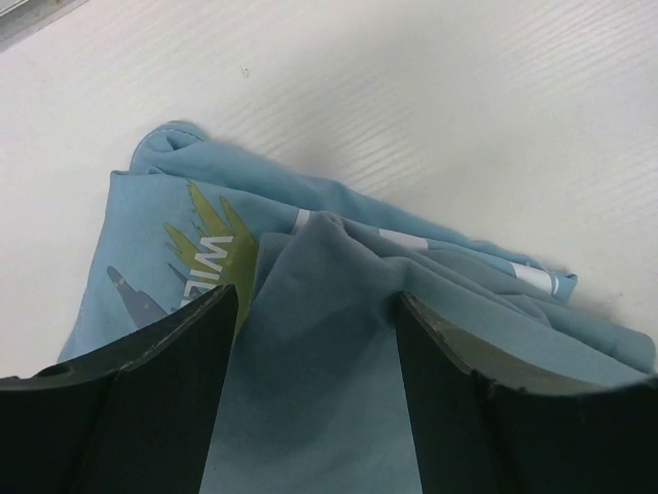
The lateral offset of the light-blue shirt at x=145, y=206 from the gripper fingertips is 2.9 inches left.
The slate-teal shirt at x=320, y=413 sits 1.9 inches from the gripper's fingertips.
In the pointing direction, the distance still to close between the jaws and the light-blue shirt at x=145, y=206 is 1.7 inches.
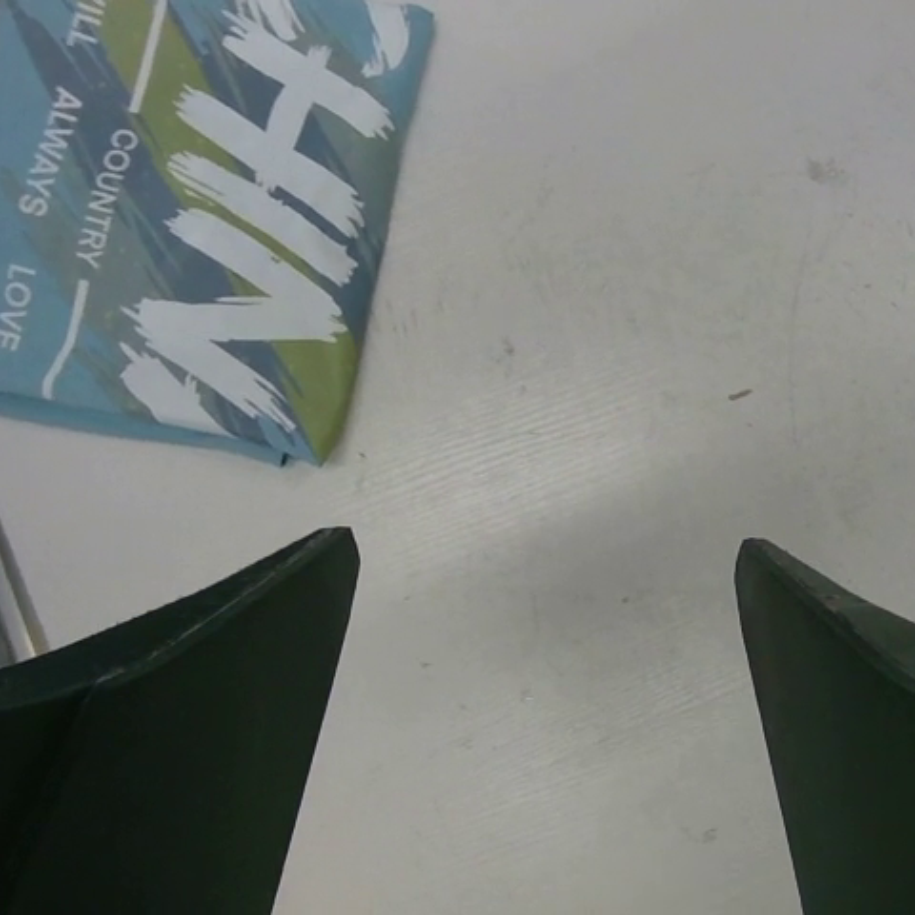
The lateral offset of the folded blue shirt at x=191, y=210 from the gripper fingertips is 7.6 inches left.
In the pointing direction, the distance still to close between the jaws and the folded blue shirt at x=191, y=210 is 10.2 inches.
